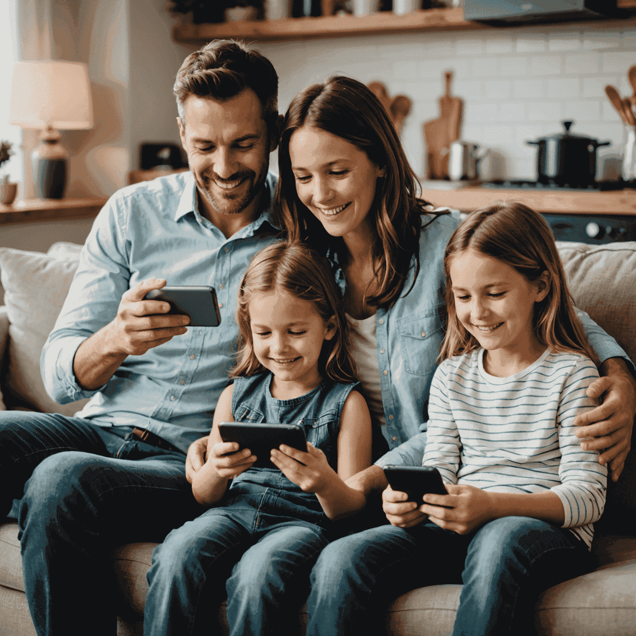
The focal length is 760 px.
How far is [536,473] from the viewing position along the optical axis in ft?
4.62

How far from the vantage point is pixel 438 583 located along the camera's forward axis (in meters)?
1.39

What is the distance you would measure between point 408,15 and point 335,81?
2336mm

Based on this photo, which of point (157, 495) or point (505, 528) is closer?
point (505, 528)

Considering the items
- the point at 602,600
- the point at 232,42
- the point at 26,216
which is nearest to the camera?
the point at 602,600

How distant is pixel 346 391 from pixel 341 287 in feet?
0.92

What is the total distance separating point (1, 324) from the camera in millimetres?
2230

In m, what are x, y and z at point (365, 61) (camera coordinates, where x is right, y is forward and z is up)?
(0.27, 4.25, 1.44)

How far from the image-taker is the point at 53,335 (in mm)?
1867

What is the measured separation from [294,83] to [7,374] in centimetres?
284

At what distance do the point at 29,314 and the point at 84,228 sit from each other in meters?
2.06

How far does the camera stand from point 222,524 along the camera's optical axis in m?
1.44

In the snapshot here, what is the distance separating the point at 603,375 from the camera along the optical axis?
59.2 inches

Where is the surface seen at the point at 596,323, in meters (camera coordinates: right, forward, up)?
(0.62, 1.68, -0.01)

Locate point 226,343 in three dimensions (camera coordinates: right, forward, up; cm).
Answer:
(-22, 181, -6)

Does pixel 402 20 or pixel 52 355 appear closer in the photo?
pixel 52 355

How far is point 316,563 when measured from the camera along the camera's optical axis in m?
1.32

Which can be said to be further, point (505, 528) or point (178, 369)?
point (178, 369)

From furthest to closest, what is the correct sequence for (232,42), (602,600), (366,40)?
1. (366,40)
2. (232,42)
3. (602,600)

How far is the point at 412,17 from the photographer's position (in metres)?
3.75

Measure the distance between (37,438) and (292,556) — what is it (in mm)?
655

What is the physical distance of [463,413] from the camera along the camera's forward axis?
1.50m

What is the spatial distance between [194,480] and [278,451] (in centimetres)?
28
